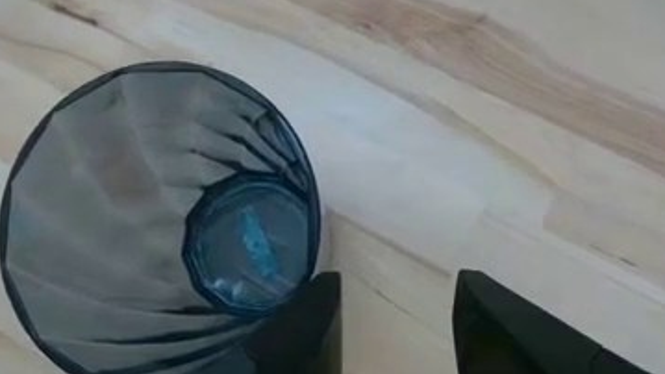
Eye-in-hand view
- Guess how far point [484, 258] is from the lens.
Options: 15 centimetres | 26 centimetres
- 26 centimetres
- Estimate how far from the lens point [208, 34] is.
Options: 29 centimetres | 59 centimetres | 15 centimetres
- 29 centimetres
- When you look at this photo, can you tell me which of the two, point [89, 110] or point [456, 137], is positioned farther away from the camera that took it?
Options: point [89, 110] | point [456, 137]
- point [456, 137]
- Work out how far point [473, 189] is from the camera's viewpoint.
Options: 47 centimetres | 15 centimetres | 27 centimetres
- 27 centimetres
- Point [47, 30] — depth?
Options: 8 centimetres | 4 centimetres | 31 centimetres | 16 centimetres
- 31 centimetres
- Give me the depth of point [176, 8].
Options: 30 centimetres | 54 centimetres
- 30 centimetres
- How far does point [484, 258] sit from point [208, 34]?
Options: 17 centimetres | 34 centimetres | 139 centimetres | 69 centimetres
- 17 centimetres
